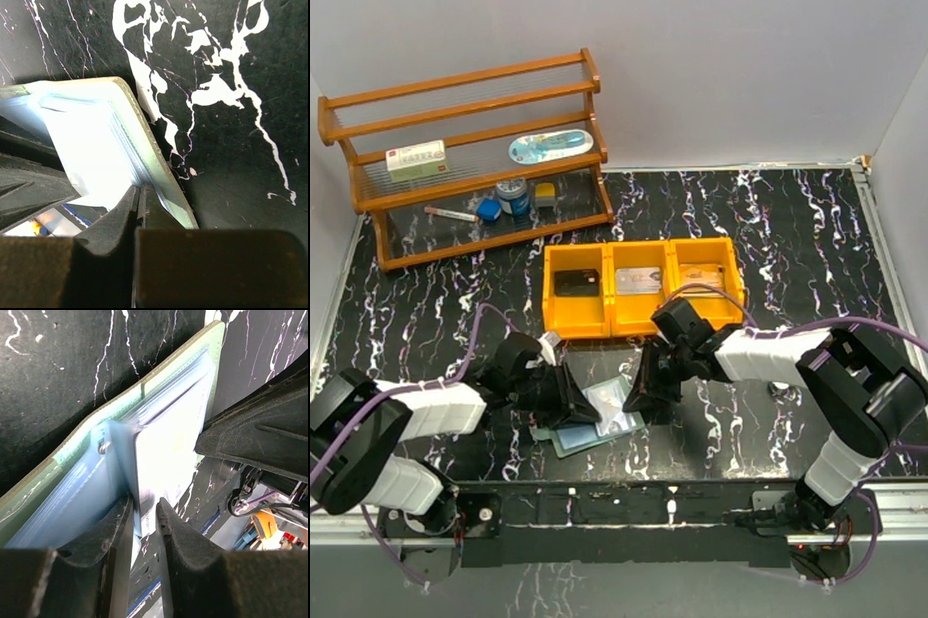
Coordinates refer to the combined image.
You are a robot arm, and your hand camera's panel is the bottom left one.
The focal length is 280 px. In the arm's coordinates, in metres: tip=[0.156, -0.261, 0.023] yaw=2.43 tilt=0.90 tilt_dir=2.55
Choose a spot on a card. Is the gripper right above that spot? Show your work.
Card: pixel (169, 444)
Going straight down, the gripper lands at: (130, 491)
Gap right in the picture ≈ 0.012 m
Gap up in the picture ≈ 0.033 m
Picture right, in the arm's axes = (cos(yaw), sin(yaw)) = (cos(2.43), sin(2.43)) = (-0.757, 0.653)
Picture up, in the arm's axes = (-sin(yaw), cos(yaw)) = (-0.653, -0.757)
Move = gap right · picture right + gap up · picture up = 0.012 · (-0.757, 0.653) + 0.033 · (-0.653, -0.757) = (-0.031, -0.017) m
Goal = tip + move = (0.156, -0.261) + (-0.031, -0.017) = (0.125, -0.278) m
Distance to move = √((-0.031)² + (-0.017)²) = 0.035 m
Lined up (within 0.02 m)? 0.035 ≥ 0.02, so no
